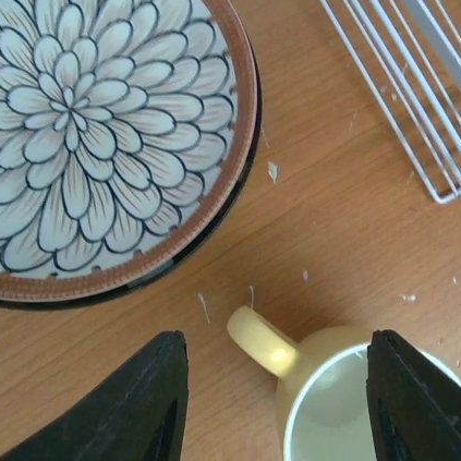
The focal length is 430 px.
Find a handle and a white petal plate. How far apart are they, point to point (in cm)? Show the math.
Handle: pixel (265, 343), depth: about 17.6 cm
White petal plate: pixel (93, 93), depth: about 24.1 cm
Offset across the image: about 15.5 cm
Depth offset = 24.1 - 17.6 = 6.5 cm
Straight-line distance = sqrt(offset across the image^2 + depth offset^2) = sqrt(15.5^2 + 6.5^2) = 16.8 cm
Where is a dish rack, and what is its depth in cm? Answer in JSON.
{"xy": [441, 11], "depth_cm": 30.9}
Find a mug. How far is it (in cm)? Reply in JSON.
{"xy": [308, 423], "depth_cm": 25.6}
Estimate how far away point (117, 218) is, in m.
0.23
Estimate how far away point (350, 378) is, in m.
0.26
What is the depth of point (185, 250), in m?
0.21
